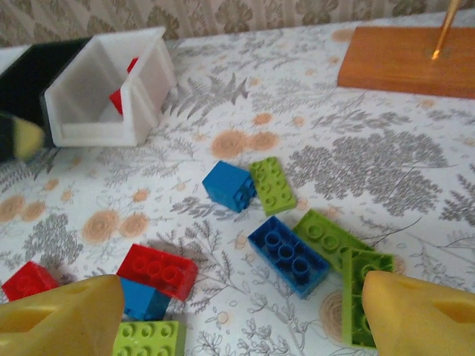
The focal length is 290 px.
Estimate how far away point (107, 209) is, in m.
0.331
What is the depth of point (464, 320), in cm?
7.1
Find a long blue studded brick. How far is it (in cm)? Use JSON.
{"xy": [289, 256], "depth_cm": 24.4}
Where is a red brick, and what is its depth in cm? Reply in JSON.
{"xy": [157, 271], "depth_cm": 25.6}
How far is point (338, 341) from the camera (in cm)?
21.0
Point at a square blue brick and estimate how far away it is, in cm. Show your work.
Pixel: (228, 185)
Endpoints: (208, 175), (254, 197)
Size in the image = √((254 − 208)² + (197 − 175)²) = 51 px
True size ≈ 5.2 cm
Distance = focal length × true size ÷ size in the image = 290 × 5.2 ÷ 51 = 29.6 cm
